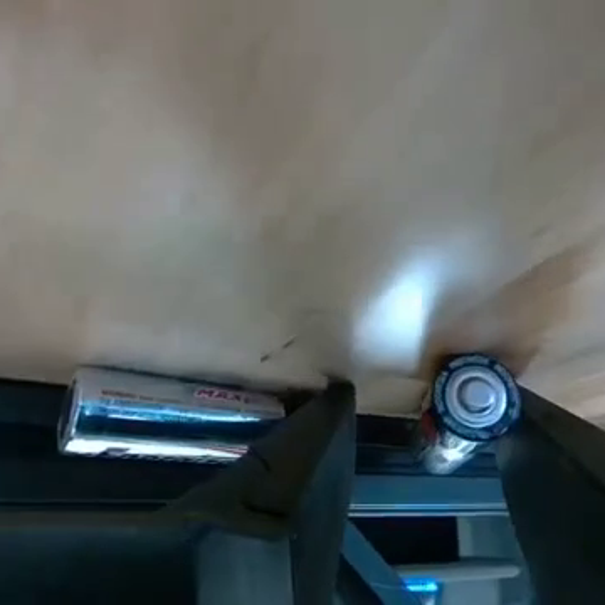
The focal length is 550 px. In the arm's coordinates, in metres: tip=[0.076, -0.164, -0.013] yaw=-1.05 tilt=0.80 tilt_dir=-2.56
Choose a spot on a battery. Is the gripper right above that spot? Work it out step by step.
Battery: at (471, 404)
Where the gripper would land: (421, 386)
Error right in the picture ≈ 0.005 m
Error up in the picture ≈ 0.021 m, after correcting for the viewing angle (in raw pixels, the point is below the landing spot)
Picture right, in the arm's axes = (cos(yaw), sin(yaw)) = (cos(-1.05), sin(-1.05)) = (0.498, -0.867)
Picture up, in the arm's axes = (-sin(yaw), cos(yaw)) = (0.867, 0.498)
Move = error right * picture right + error up * picture up = 0.005 * (0.498, -0.867) + 0.021 * (0.867, 0.498) = (0.021, 0.006) m
New position = tip + move = (0.076, -0.164) + (0.021, 0.006) = (0.097, -0.158) m
Length of the move = sqrt(0.021^2 + 0.006^2) = 0.022 m
Lined up (within 0.02 m)? 0.022 >= 0.02, so no
